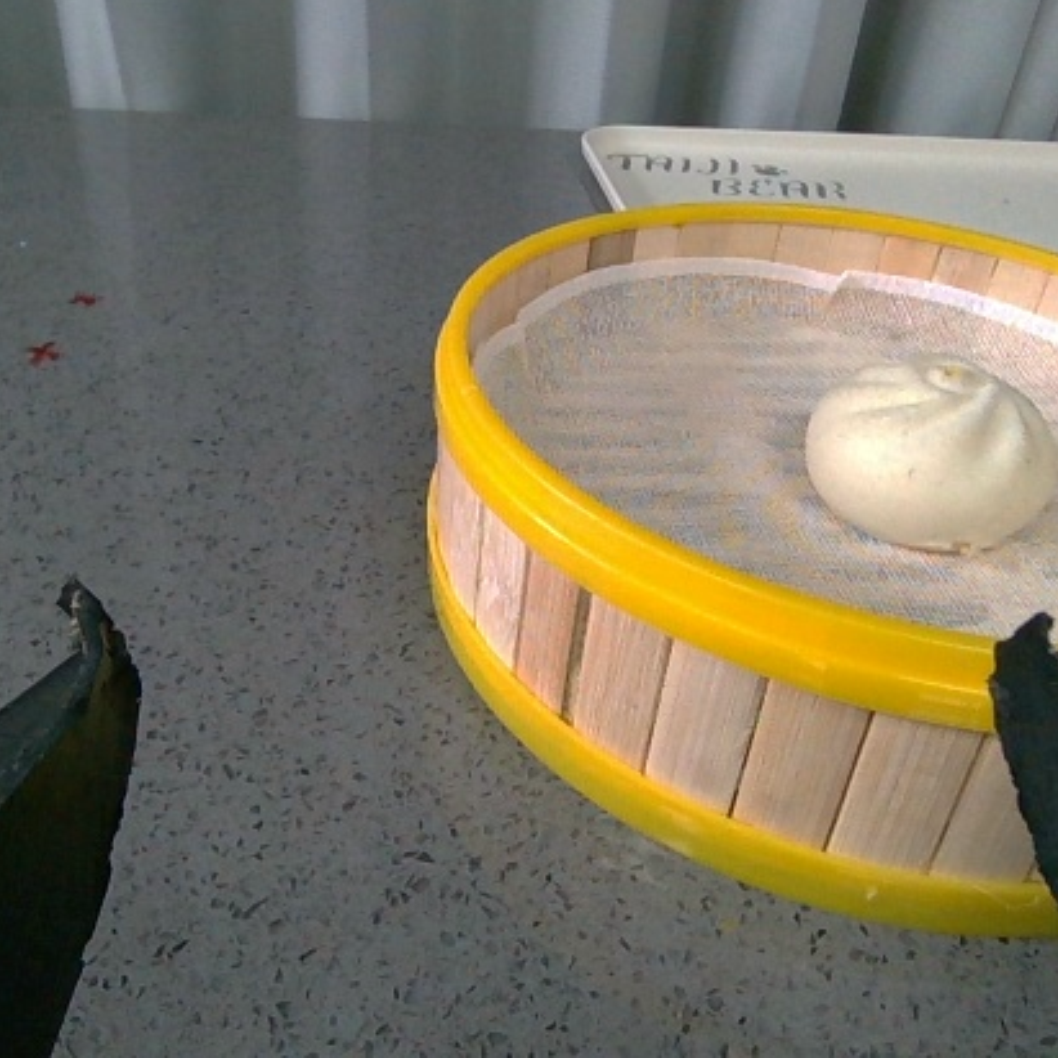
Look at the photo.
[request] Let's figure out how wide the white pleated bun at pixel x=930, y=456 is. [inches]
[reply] 2.3
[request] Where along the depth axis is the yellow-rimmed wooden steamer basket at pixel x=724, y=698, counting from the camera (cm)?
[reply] 18.5
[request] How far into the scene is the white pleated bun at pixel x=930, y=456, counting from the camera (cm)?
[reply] 24.1
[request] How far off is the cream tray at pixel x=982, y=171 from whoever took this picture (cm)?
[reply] 65.0
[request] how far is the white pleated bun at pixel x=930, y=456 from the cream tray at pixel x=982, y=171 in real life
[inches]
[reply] 19.6
